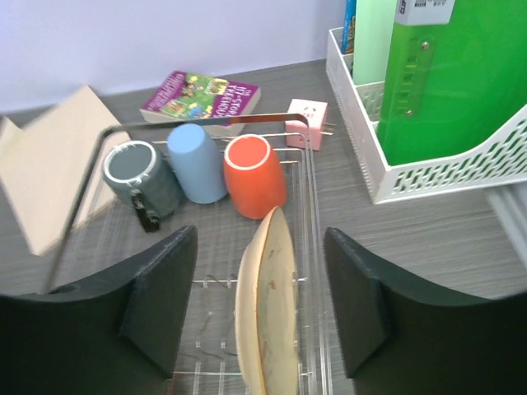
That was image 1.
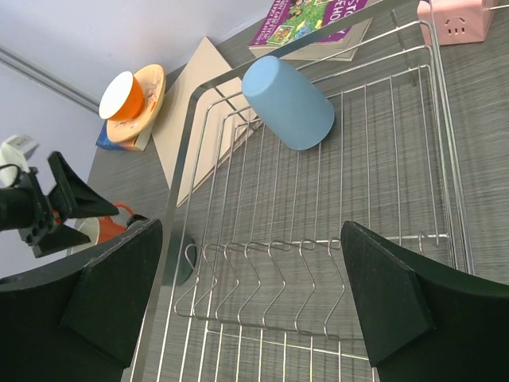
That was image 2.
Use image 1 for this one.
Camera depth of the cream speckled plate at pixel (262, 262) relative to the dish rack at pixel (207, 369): closer.
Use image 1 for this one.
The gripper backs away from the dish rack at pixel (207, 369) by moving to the right.
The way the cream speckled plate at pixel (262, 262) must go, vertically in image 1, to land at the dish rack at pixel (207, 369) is down.
